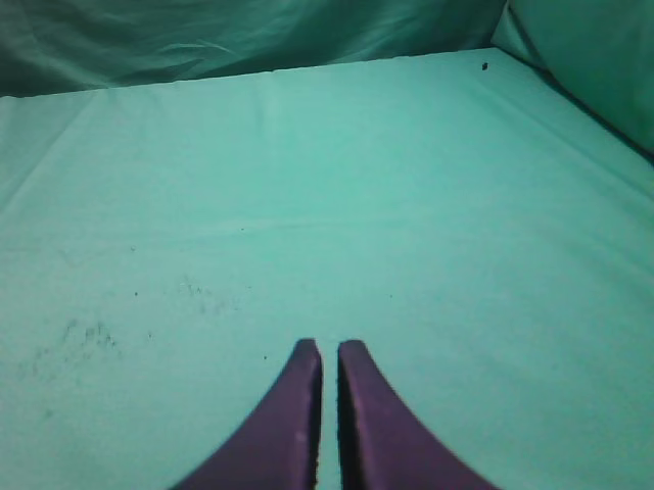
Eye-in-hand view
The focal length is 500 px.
Along the camera's viewing axis, the spot at pixel (390, 442) is 7.4 centimeters out.
Along the camera's viewing axis, the spot at pixel (579, 377) is 27.0 centimeters out.
Along the optical axis, the spot at pixel (55, 195) lies beyond the spot at pixel (111, 346) by 15.9 centimeters.
